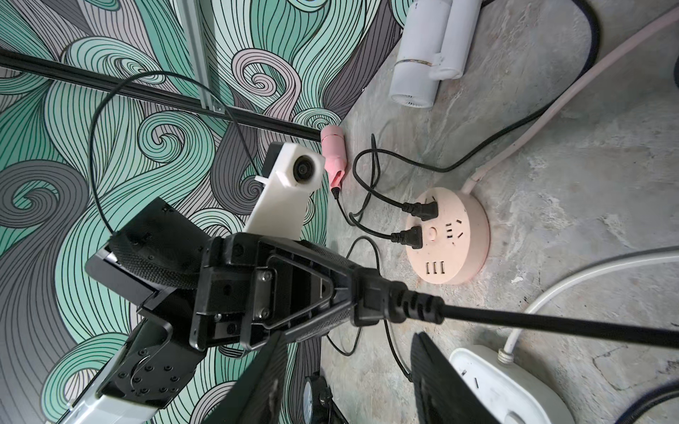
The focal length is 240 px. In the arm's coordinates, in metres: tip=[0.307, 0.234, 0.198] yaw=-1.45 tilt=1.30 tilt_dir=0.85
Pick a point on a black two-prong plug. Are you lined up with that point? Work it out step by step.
Black two-prong plug: at (370, 297)
Spot straight below the gripper: (607, 328)
Error right in the picture ~ -0.010 m
Error up in the picture ~ 0.017 m
Picture right, in the arm's axes = (cos(yaw), sin(yaw)) = (cos(-1.45), sin(-1.45)) = (0.121, -0.993)
Picture up, in the arm's axes = (-sin(yaw), cos(yaw)) = (0.993, 0.121)
Move = error right * picture right + error up * picture up = -0.010 * (0.121, -0.993) + 0.017 * (0.993, 0.121) = (0.016, 0.012) m
Target = tip + move = (0.307, 0.234) + (0.016, 0.012) = (0.323, 0.246) m
Distance to move = sqrt(0.016**2 + 0.012**2) = 0.02000 m
Lined up (within 0.02 m)? 0.02000 >= 0.02, so no
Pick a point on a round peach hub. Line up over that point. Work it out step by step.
Round peach hub: at (448, 235)
Spot straight below the gripper: (607, 328)
Error right in the picture ~ -0.097 m
Error up in the picture ~ 0.081 m
Picture right, in the arm's axes = (cos(yaw), sin(yaw)) = (cos(-1.45), sin(-1.45)) = (0.121, -0.993)
Picture up, in the arm's axes = (-sin(yaw), cos(yaw)) = (0.993, 0.121)
Move = error right * picture right + error up * picture up = -0.097 * (0.121, -0.993) + 0.081 * (0.993, 0.121) = (0.069, 0.106) m
Target = tip + move = (0.307, 0.234) + (0.069, 0.106) = (0.376, 0.340) m
Distance to move = sqrt(0.069**2 + 0.106**2) = 0.126 m
Lined up before the move (within 0.02 m)? 0.126 >= 0.02, so no
